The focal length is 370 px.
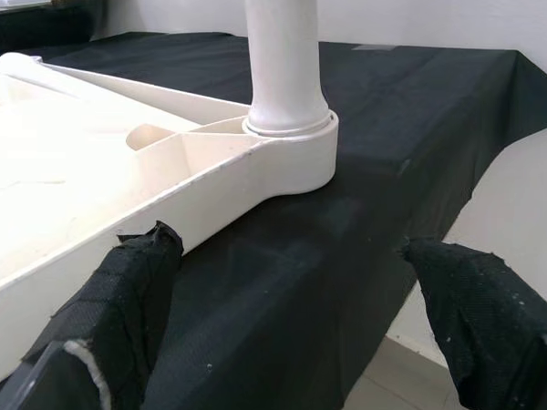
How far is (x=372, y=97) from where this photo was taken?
380mm

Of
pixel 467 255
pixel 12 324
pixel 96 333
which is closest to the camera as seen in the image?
pixel 96 333

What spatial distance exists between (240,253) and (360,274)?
73 millimetres

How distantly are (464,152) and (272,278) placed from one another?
256 mm

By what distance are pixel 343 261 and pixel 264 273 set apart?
0.05 m

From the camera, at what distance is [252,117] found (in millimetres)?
232

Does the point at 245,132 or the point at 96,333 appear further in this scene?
the point at 245,132

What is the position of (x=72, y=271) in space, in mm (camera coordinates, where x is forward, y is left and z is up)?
(137, 75, -25)

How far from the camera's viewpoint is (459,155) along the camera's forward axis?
0.34 metres

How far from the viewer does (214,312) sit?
169 mm

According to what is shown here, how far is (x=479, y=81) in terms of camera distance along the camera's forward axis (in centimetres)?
39.1

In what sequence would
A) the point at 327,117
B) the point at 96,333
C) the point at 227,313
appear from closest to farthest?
the point at 96,333 < the point at 227,313 < the point at 327,117

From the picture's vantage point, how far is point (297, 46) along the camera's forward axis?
7.70 inches

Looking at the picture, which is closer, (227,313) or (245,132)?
(227,313)

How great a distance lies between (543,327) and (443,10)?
0.55 metres

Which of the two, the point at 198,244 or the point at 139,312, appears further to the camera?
the point at 198,244

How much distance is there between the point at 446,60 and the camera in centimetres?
46.2

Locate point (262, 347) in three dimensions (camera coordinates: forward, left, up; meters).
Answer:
(0.162, 0.005, -0.063)

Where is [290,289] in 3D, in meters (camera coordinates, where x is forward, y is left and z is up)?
(0.180, -0.008, -0.041)

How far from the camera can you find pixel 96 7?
85.0 centimetres

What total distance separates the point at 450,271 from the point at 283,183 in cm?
15.0

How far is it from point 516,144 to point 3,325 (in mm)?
587

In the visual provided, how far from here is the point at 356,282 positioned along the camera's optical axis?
216mm
